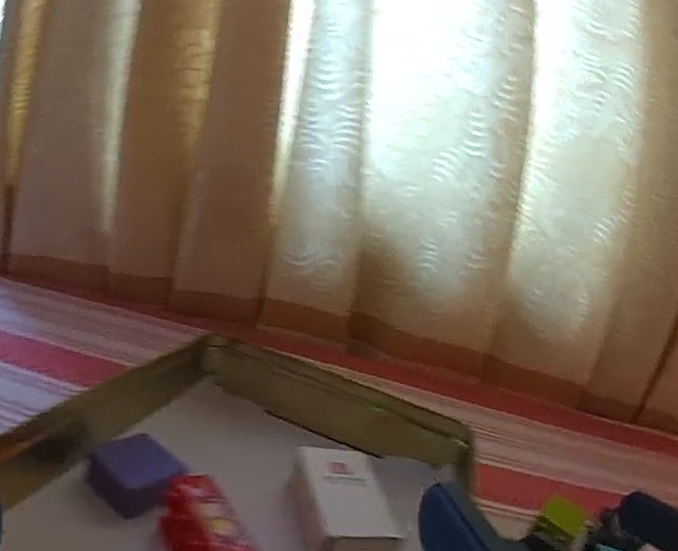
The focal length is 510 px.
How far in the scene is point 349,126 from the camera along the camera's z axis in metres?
0.45

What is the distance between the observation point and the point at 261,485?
264 mm

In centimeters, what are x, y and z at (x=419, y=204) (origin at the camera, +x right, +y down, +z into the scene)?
(8.4, -7.3, 51.1)

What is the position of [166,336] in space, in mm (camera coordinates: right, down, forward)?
(-157, 55, 441)

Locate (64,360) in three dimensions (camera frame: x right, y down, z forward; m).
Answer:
(-0.208, 0.063, 0.341)

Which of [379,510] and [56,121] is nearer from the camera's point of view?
[379,510]

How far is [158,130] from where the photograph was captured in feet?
1.48

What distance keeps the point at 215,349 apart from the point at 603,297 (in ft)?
1.43

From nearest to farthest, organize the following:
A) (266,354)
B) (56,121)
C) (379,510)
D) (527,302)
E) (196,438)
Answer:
1. (379,510)
2. (196,438)
3. (266,354)
4. (56,121)
5. (527,302)

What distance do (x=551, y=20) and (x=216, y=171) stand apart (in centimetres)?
40.1

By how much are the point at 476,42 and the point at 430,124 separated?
0.10m

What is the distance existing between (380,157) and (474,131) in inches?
4.10

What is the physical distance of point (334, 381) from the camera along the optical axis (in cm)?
33.4

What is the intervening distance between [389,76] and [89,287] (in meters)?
0.39

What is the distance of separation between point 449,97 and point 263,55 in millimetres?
184

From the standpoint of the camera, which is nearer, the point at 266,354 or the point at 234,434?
the point at 234,434

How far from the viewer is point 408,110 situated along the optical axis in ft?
1.64

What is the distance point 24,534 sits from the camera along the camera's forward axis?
165mm

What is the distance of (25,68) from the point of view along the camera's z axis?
0.43m

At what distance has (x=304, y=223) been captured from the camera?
48.0 cm

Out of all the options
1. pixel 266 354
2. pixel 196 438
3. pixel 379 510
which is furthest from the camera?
pixel 266 354

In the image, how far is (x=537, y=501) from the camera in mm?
341

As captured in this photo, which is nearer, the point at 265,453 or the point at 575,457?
the point at 265,453
